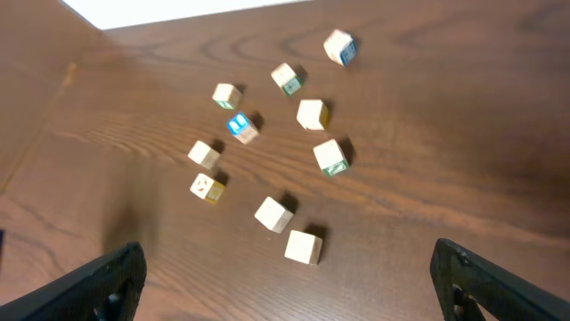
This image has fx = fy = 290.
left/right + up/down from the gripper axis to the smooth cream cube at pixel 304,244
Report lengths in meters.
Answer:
0.023 meters to the right, 0.148 meters down.
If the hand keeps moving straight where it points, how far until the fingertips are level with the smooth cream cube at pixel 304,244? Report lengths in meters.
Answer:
0.181 meters.
